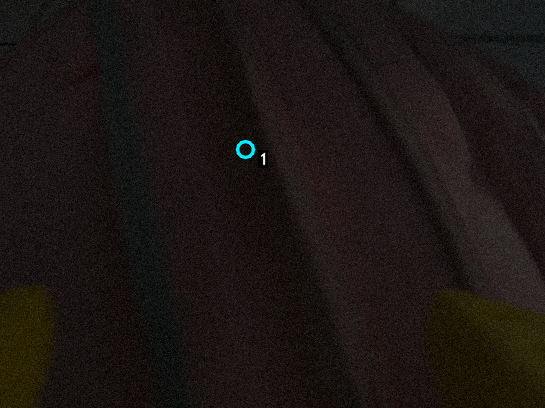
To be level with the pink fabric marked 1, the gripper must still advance 6cm.
